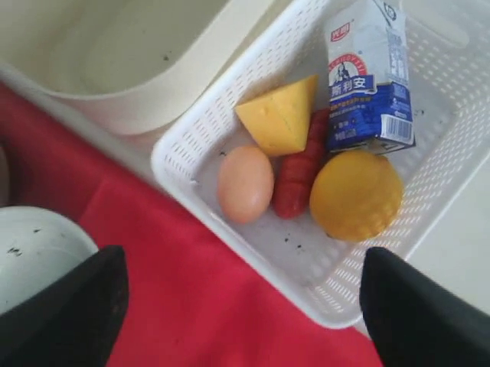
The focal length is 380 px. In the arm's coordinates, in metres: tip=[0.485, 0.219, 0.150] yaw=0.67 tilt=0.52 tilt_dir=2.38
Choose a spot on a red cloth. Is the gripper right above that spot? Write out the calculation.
Red cloth: pixel (203, 310)
Where the gripper would land: (255, 256)
Offset right in the picture ~ -0.039 m
Offset up in the picture ~ -0.044 m
Picture right, in the arm's axes = (cos(yaw), sin(yaw)) = (cos(0.67), sin(0.67)) = (0.784, 0.621)
Picture up, in the arm's axes = (-sin(yaw), cos(yaw)) = (-0.621, 0.784)
Move = offset right * picture right + offset up * picture up = -0.039 * (0.784, 0.621) + (-0.044) * (-0.621, 0.784) = (-0.003, -0.059) m
Target = tip + move = (0.485, 0.219) + (-0.003, -0.059) = (0.482, 0.160) m
Distance to move = sqrt((-0.003)**2 + (-0.059)**2) = 0.059 m
Lined up (within 0.02 m)? 0.059 >= 0.02, so no
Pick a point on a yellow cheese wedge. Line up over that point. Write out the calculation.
Yellow cheese wedge: pixel (274, 118)
Where the gripper would land: (255, 256)
Offset right in the picture ~ 0.011 m
Offset up in the picture ~ 0.090 m
Picture right, in the arm's axes = (cos(yaw), sin(yaw)) = (cos(0.67), sin(0.67)) = (0.784, 0.621)
Picture up, in the arm's axes = (-sin(yaw), cos(yaw)) = (-0.621, 0.784)
Move = offset right * picture right + offset up * picture up = 0.011 * (0.784, 0.621) + 0.090 * (-0.621, 0.784) = (-0.047, 0.077) m
Target = tip + move = (0.485, 0.219) + (-0.047, 0.077) = (0.438, 0.296) m
Distance to move = sqrt((-0.047)**2 + 0.077**2) = 0.090 m
Already lined up (within 0.02 m)? 0.090 >= 0.02, so no
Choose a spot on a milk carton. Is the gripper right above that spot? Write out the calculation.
Milk carton: pixel (366, 40)
Where the gripper would land: (255, 256)
Offset right in the picture ~ 0.070 m
Offset up in the picture ~ 0.140 m
Picture right, in the arm's axes = (cos(yaw), sin(yaw)) = (cos(0.67), sin(0.67)) = (0.784, 0.621)
Picture up, in the arm's axes = (-sin(yaw), cos(yaw)) = (-0.621, 0.784)
Move = offset right * picture right + offset up * picture up = 0.070 * (0.784, 0.621) + 0.140 * (-0.621, 0.784) = (-0.032, 0.153) m
Target = tip + move = (0.485, 0.219) + (-0.032, 0.153) = (0.453, 0.372) m
Distance to move = sqrt((-0.032)**2 + 0.153**2) = 0.156 m
Lined up (within 0.02 m)? 0.156 >= 0.02, so no
